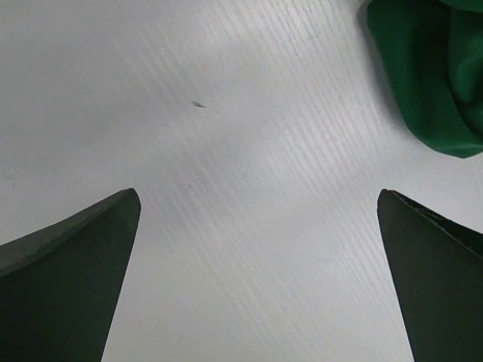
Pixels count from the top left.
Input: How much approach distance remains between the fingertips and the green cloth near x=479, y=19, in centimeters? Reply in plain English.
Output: In the gripper's forward direction, the gap from the tips to the green cloth near x=479, y=19 measures 9.2 cm.
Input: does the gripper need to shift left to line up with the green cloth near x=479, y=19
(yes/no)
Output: no
